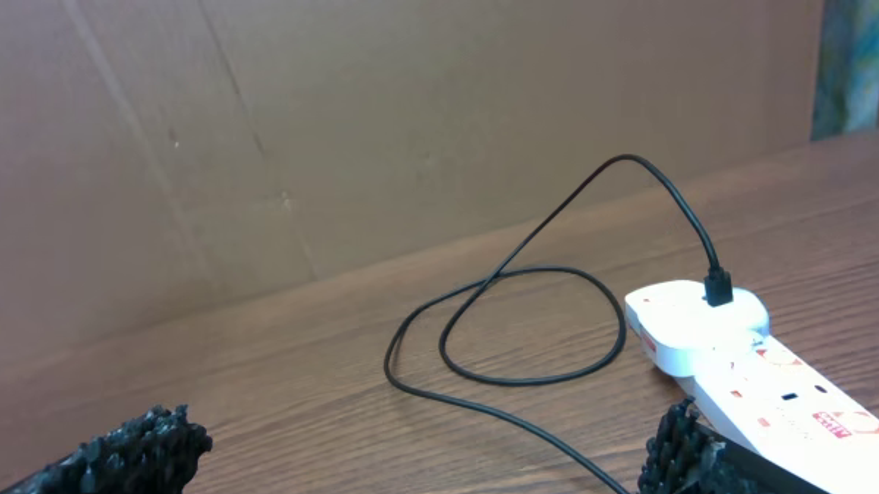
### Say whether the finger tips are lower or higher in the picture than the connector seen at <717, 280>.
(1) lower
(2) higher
(1) lower

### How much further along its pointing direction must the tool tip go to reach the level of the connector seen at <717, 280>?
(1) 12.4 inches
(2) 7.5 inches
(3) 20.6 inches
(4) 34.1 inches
(2) 7.5 inches

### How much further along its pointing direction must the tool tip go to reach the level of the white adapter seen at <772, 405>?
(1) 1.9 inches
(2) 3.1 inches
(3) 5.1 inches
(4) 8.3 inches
(3) 5.1 inches

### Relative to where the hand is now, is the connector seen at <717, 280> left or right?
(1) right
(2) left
(1) right

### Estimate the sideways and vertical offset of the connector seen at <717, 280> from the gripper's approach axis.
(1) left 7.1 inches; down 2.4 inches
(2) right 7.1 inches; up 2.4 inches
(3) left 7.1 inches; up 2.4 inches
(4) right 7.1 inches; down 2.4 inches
(4) right 7.1 inches; down 2.4 inches

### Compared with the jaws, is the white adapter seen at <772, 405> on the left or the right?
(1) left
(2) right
(2) right

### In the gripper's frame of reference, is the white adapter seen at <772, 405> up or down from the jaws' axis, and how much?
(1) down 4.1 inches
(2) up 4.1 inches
(1) down 4.1 inches

